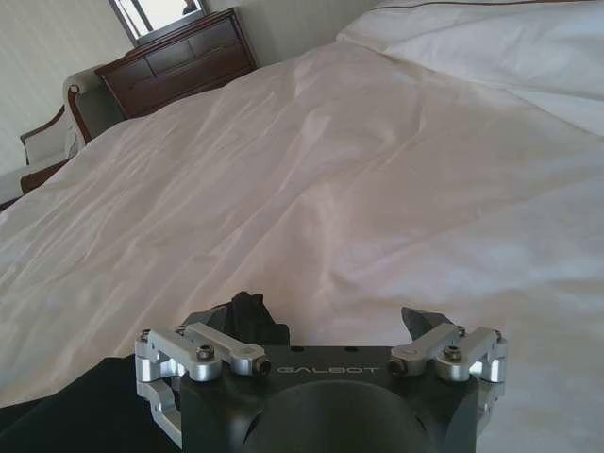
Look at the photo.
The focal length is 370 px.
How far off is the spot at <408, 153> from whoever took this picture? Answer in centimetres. About 44.4 centimetres
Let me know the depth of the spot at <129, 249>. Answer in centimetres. About 53.3 centimetres
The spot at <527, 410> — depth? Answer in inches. About 8.2 inches
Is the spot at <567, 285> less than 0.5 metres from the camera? Yes
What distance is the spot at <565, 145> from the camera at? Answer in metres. About 0.371 metres
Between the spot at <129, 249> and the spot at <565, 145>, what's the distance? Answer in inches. About 21.7 inches
